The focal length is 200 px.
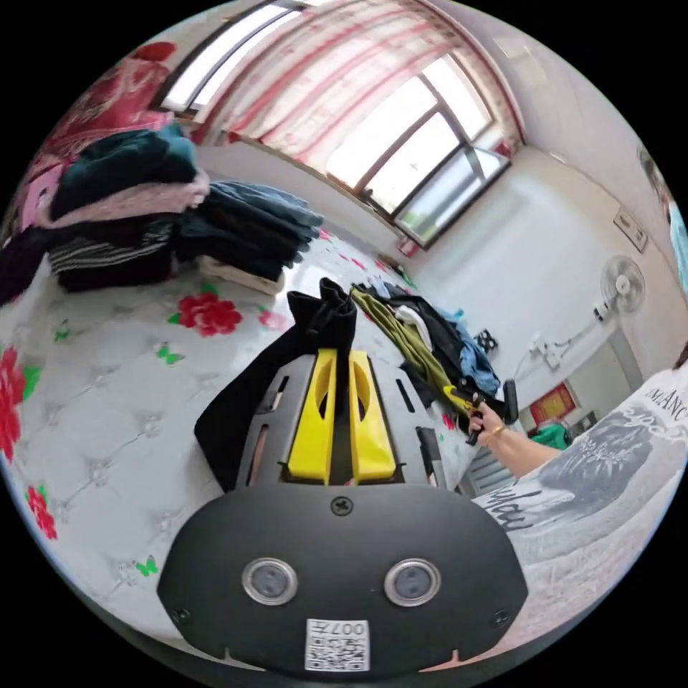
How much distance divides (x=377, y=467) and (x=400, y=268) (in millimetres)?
2387

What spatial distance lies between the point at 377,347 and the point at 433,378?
0.25m

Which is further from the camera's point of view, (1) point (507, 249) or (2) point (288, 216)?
(1) point (507, 249)

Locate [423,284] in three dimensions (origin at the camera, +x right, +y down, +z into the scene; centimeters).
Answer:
(87.2, -71.9, 210.4)

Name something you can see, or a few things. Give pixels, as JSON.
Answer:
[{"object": "pants", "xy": [326, 315]}, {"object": "curtained window", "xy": [400, 158]}]

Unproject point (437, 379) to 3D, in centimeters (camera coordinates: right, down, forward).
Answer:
(34.4, 11.4, 71.1)

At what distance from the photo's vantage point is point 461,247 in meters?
1.75

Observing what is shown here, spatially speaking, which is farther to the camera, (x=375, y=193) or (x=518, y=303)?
(x=375, y=193)

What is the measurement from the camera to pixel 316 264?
0.90 meters

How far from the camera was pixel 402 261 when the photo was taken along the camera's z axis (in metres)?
2.21

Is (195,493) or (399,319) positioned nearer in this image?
(195,493)

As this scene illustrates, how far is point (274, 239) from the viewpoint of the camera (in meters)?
0.40

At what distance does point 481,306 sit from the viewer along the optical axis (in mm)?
1664

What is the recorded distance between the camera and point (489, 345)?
158.0 centimetres

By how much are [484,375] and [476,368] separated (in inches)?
2.40

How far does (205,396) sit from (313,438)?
0.968 feet

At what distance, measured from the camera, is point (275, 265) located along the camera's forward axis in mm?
451

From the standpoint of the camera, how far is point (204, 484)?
0.624 ft
